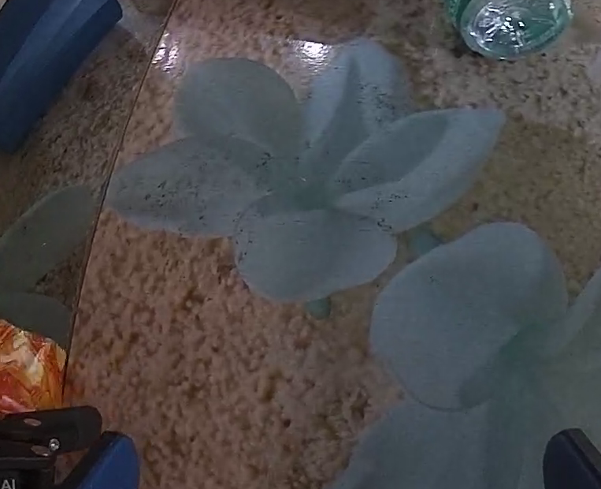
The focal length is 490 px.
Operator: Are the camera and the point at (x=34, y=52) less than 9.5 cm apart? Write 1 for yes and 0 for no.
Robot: 0
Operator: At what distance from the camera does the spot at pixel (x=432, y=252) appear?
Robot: Approx. 20.6 cm.
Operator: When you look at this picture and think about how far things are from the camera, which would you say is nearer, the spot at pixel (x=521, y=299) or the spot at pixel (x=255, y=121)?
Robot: The spot at pixel (x=521, y=299).
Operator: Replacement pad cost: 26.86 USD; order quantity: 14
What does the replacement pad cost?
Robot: The replacement pad costs 26.86 USD.
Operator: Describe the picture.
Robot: A gripper camera looks down at a speckled brown surface with large pale blue-green flower designs, with a clear greenish object, a blue object and a shiny orange item near the edges.
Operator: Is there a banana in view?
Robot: No, there is no banana in view.
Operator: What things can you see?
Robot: Flower designs, speckled surface, clear greenish object, blue object, shiny orange item, gripper parts
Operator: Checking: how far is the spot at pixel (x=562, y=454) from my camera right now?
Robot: Approx. 9.0 cm.
